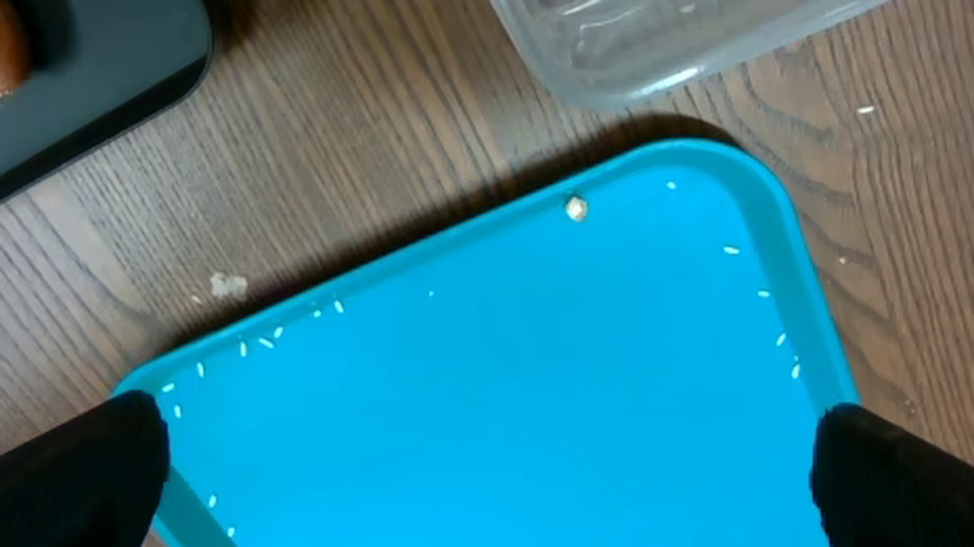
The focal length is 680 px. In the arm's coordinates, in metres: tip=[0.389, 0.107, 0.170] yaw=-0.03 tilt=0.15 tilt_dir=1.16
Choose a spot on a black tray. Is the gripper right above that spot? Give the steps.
Black tray: pixel (105, 1)
Spot straight below the gripper: (467, 134)
Error right in the image ~ -0.129 m
Error up in the image ~ 0.049 m
Image right, in the arm's axes = (cos(yaw), sin(yaw)) = (cos(-0.03), sin(-0.03)) = (1.000, -0.030)
Image up, in the arm's axes = (-sin(yaw), cos(yaw)) = (0.030, 1.000)
Move = error right * image right + error up * image up = -0.129 * (1.000, -0.030) + 0.049 * (0.030, 1.000) = (-0.128, 0.053) m
New position = tip + move = (0.389, 0.107) + (-0.128, 0.053) = (0.261, 0.160) m
Length of the move = sqrt((-0.128)**2 + 0.053**2) = 0.139 m
Lined up (within 0.02 m)? 0.139 >= 0.02, so no
